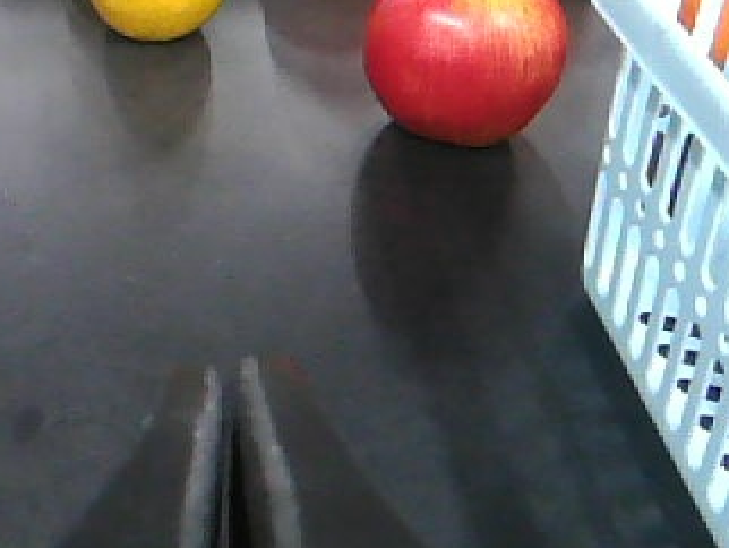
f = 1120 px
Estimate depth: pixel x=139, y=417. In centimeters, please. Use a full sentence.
From the look of it, pixel x=139, y=417 is 40.3 cm from the camera.

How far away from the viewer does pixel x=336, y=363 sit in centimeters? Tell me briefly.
Along the camera's viewing axis, pixel x=336, y=363 is 43.6 cm out.

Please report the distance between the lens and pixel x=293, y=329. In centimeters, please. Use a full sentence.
From the viewpoint of this photo, pixel x=293, y=329 is 44.8 cm away.

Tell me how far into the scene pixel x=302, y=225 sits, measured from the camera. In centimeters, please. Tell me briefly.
The distance between the lens and pixel x=302, y=225 is 50.2 cm.

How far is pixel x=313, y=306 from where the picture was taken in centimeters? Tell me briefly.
Pixel x=313, y=306 has a depth from the camera of 46.0 cm.

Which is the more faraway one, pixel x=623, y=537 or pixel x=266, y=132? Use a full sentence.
In terms of distance to the camera, between pixel x=623, y=537 and pixel x=266, y=132 the larger belongs to pixel x=266, y=132.

